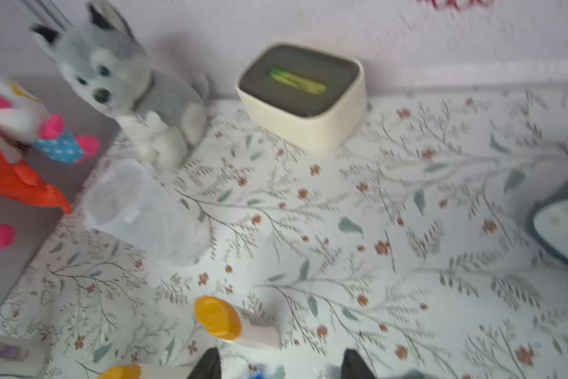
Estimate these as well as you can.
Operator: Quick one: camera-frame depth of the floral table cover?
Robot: 31.1 centimetres
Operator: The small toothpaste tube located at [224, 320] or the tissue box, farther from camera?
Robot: The tissue box
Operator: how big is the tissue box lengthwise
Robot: 20.5 centimetres
